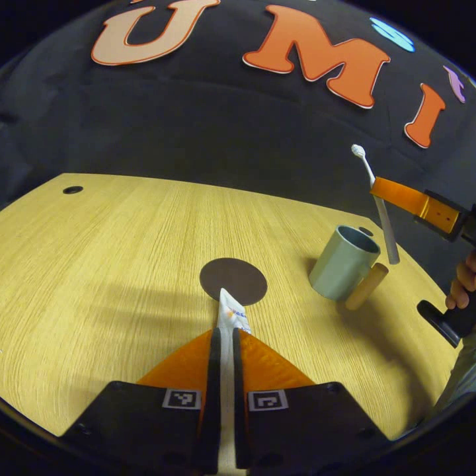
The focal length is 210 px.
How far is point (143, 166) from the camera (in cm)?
50.8
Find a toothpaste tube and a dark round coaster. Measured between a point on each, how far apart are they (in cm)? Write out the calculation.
Toothpaste tube: pixel (231, 316), depth ≈ 21.1 cm
Dark round coaster: pixel (233, 280), depth ≈ 29.1 cm
Gap in the image plane ≈ 2.8 cm
Depth gap = 29.1 − 21.1 = 8.0 cm
Straight-line distance = √(gap in the image plane² + depth gap²) = √(2.8² + 8.0²) = 8.5 cm
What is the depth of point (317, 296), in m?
0.293
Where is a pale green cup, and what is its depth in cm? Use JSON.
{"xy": [344, 262], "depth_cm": 25.3}
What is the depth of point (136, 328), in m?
0.194
